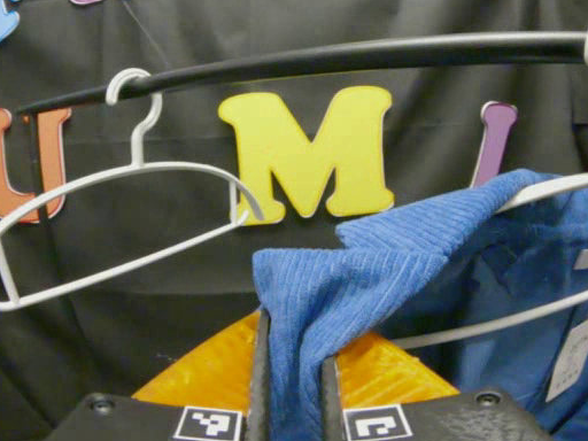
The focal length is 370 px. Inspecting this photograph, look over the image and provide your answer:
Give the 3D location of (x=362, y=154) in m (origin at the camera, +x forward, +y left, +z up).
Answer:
(0.662, -0.129, 0.138)

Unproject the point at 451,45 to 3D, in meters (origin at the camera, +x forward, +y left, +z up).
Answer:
(0.126, -0.068, 0.080)

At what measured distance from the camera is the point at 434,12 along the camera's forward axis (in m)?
0.574

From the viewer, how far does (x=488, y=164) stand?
697 mm

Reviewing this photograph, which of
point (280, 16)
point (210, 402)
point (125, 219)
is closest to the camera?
point (210, 402)

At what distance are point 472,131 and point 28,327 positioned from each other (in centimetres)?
116.1

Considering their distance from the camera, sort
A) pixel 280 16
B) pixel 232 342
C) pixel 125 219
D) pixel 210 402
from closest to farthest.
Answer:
pixel 210 402 → pixel 232 342 → pixel 280 16 → pixel 125 219

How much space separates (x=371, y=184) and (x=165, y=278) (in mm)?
456

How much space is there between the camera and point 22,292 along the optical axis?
0.668 metres

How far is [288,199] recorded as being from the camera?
684 mm

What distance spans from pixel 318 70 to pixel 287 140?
48.1 centimetres

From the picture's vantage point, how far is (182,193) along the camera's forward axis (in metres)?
0.655

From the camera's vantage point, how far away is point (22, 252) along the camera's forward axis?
2.107 ft

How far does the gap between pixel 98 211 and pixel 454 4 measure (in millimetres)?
870

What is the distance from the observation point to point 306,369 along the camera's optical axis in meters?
0.103

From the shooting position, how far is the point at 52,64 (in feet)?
1.815

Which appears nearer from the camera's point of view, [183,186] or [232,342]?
[232,342]

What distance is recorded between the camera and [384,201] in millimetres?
695

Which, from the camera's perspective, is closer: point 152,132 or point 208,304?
point 152,132

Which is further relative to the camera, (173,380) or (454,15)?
(454,15)

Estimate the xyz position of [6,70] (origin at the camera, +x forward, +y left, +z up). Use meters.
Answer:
(0.533, 0.624, 0.318)

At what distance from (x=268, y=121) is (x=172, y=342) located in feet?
1.879

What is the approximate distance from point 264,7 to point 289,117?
247 millimetres
